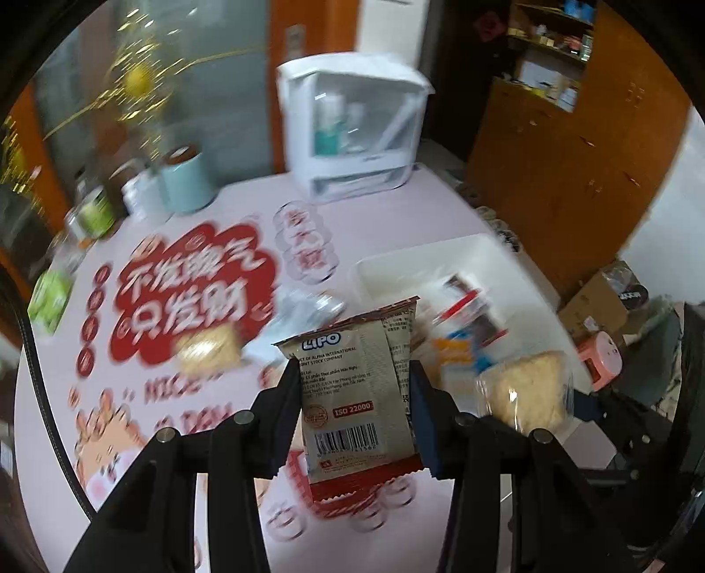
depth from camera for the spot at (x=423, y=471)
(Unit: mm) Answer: 267 millimeters.
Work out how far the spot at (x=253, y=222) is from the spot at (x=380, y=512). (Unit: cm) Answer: 52.0 centimeters.
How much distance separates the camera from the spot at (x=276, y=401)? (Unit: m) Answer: 0.088 meters.
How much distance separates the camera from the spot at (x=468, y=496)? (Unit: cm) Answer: 4.7 centimeters.
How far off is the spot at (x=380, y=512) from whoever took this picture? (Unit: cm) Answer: 23.5 centimeters.
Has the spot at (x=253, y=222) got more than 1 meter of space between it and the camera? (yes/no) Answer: No.
